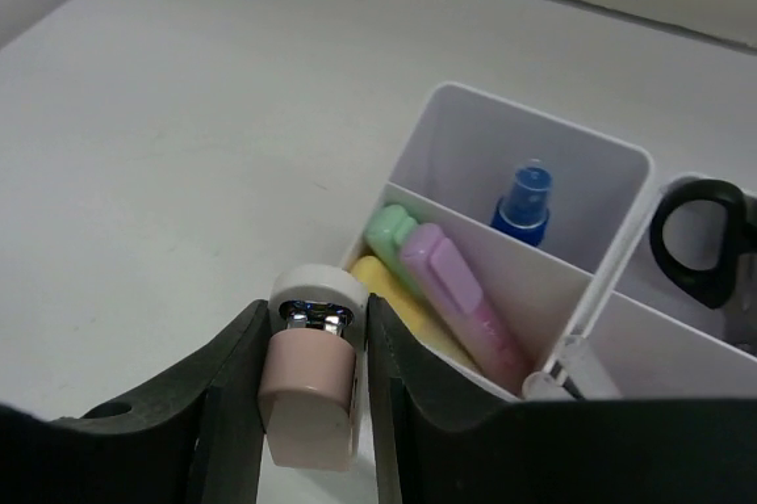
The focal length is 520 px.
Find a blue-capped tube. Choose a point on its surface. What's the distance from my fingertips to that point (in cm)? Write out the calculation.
Where the fingertips would meet: pixel (320, 311), depth ≈ 14.9 cm
Blue-capped tube: pixel (525, 197), depth ≈ 19.9 cm
Forward = object depth - fingertip depth = 19.9 - 14.9 = 5.0 cm
Right of the fingertips ≈ 7.7 cm
Down from the fingertips ≈ -3.7 cm
Straight-line distance = sqrt(forward^2 + right^2 + down^2) = sqrt(5.0^2 + 7.7^2 + (-3.7)^2) = 9.9 cm
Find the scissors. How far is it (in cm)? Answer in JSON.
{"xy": [701, 230], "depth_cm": 18.9}
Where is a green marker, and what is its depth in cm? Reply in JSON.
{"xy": [387, 232], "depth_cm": 22.5}
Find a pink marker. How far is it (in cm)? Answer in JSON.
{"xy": [461, 306], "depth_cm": 22.8}
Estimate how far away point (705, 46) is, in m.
0.401
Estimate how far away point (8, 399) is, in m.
0.319
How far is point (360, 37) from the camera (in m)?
0.459
